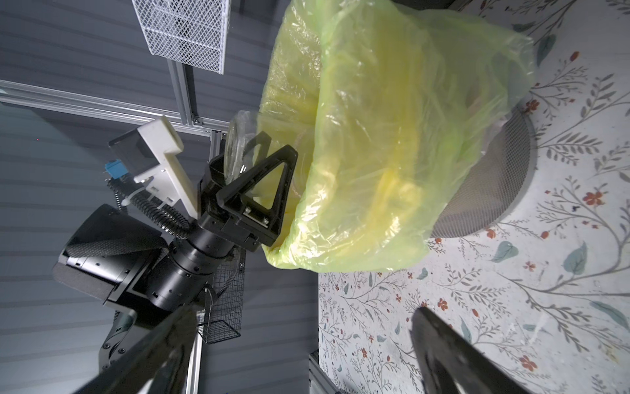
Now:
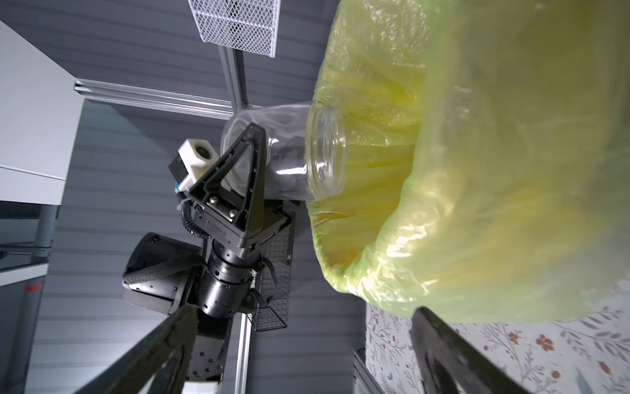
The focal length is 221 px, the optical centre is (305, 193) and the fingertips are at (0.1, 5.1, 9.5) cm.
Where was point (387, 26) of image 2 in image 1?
[312, 59]
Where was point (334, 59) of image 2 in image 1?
[275, 80]
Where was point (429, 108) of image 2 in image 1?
[318, 118]
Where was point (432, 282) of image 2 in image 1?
[332, 236]
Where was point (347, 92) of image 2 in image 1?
[287, 108]
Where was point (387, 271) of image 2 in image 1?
[304, 233]
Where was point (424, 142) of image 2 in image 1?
[316, 139]
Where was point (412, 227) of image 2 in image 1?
[314, 194]
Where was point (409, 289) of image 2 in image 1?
[320, 244]
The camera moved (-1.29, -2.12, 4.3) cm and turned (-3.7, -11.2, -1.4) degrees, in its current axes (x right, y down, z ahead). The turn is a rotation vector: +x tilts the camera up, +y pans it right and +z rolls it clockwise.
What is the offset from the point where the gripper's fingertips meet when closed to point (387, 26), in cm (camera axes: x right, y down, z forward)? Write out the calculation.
In image 1: (312, 59)
Lens distortion: small
Without the rotation = (312, 59) rotated by (3.7, 11.2, 1.4) degrees = (361, 35)
Parallax in x = 361 - 387 = -26 px
Pixels from centre = 361 - 305 = 56 px
Depth = (focal length * move right - pixels from centre * move ahead) / parallax = (221 * (-1.29) - 56 * 4.3) / (-26) = (-285.09 - 240.8) / (-26) = -525.89 / (-26) = 20.2 cm
Right of the camera ~ 7.5 cm
Down from the camera ~ -14.2 cm
From the fingertips = (right, down, depth) - fingertips = (7.5, -14.2, 20.2) - (0.1, 5.1, 9.5) = (7.4, -19.3, 10.7) cm
Between the fingers? no
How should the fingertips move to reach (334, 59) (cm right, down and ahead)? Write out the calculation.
In image 1: (275, 80)
Lens distortion: small
Without the rotation = (275, 80) rotated by (3.7, 11.2, 1.4) degrees = (321, 62)
Parallax in x = 321 - 334 = -13 px
Pixels from centre = 321 - 305 = 16 px
Depth = (focal length * move right - pixels from centre * move ahead) / parallax = (221 * (-1.29) - 16 * 4.3) / (-13) = (-285.09 - 68.8) / (-13) = -353.89 / (-13) = 27.2 cm
Right of the camera ~ 3.7 cm
Down from the camera ~ -15.4 cm
From the fingertips = (right, down, depth) - fingertips = (3.7, -15.4, 27.2) - (0.1, 5.1, 9.5) = (3.6, -20.5, 17.7) cm
Between the fingers? no
